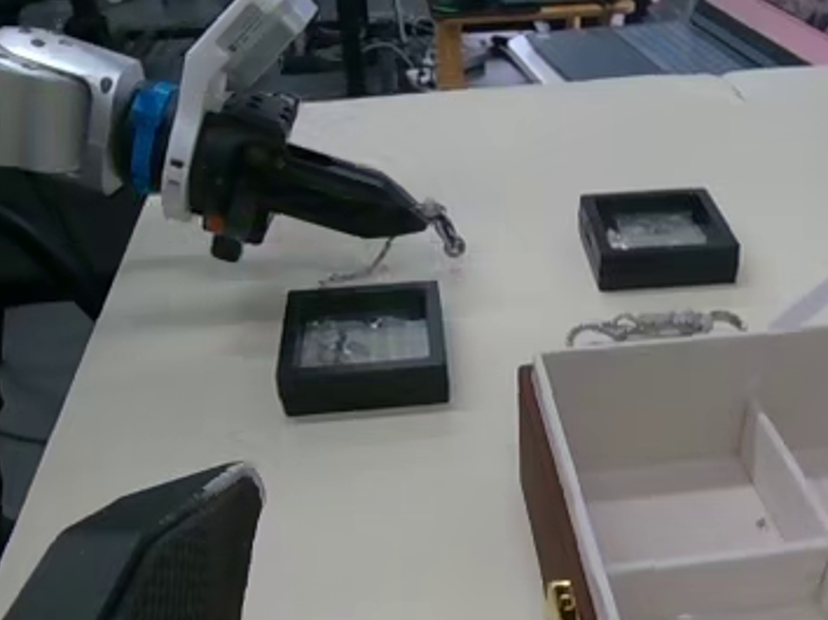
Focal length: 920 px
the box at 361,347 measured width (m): 0.069
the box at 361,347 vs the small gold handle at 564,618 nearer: small gold handle
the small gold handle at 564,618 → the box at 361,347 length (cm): 20.8
